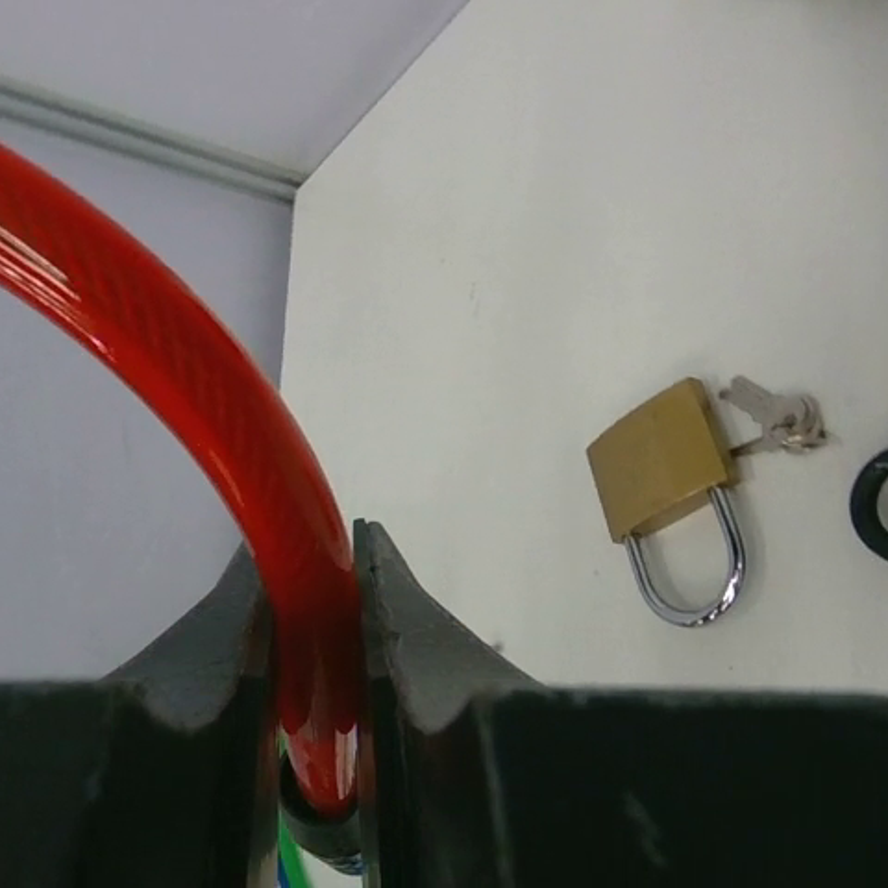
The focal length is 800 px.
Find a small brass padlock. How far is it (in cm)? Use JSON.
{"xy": [663, 463], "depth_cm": 34.7}
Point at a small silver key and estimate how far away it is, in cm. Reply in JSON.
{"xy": [787, 415], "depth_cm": 31.0}
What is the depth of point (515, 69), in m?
0.53
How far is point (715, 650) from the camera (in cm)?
32.7
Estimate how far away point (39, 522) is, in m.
0.73
